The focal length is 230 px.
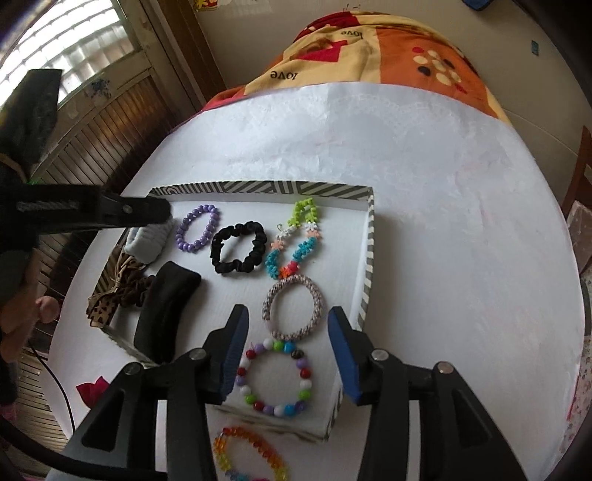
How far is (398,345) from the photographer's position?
16.2 cm

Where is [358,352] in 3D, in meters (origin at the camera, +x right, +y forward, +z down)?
(0.029, 0.080, 0.039)

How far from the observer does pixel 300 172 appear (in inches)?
11.48

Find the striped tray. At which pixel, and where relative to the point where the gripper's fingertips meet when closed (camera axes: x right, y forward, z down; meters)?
(369, 236), offset (0.071, 0.057, -0.050)

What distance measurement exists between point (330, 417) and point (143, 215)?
0.648ft

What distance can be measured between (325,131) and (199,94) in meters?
0.59

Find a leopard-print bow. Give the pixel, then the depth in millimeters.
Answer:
(111, 292), 225 millimeters

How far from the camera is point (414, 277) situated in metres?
0.19

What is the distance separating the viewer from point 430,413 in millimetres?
50

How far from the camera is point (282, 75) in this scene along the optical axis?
1.111 feet

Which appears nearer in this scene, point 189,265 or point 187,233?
point 189,265

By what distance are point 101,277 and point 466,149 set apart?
0.54 m

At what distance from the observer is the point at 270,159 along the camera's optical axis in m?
0.31

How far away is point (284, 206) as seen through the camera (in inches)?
10.32

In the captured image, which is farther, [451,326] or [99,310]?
[99,310]

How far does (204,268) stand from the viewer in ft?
0.80

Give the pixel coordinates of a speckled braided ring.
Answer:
(294,307)

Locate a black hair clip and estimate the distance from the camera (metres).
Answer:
[162,307], 0.201 metres

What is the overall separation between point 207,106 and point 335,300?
46.0cm

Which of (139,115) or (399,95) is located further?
(139,115)

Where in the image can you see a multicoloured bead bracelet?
(277, 381)

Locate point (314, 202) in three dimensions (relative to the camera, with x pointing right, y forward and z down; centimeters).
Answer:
(3.2, 24.7, -5.6)
